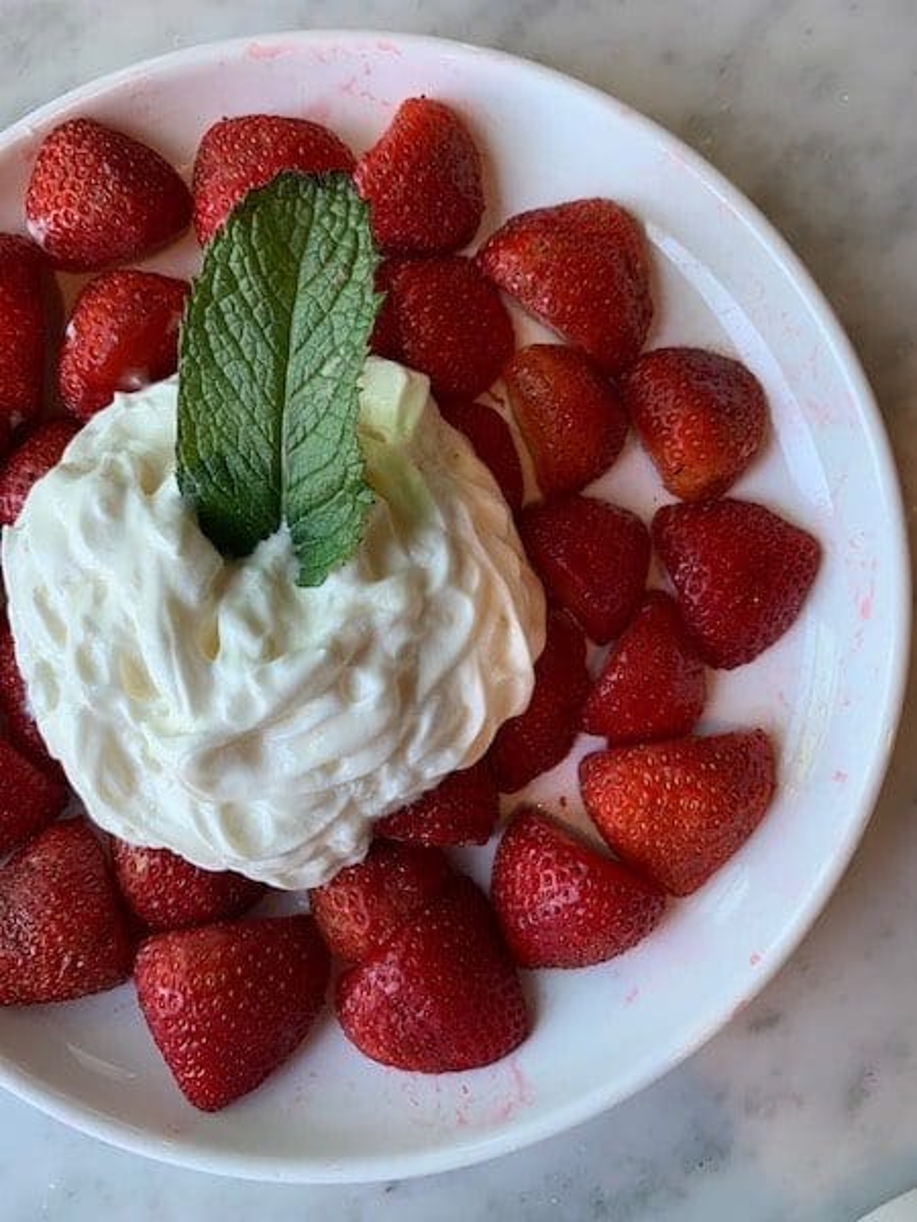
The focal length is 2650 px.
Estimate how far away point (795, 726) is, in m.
0.456
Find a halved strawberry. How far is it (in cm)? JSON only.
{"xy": [681, 803], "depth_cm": 44.8}
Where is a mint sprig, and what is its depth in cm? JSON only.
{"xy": [280, 373], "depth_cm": 41.3}
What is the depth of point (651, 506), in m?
0.461
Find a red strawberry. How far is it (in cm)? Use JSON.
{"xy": [231, 1001], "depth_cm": 45.3}
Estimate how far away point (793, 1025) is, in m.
0.478
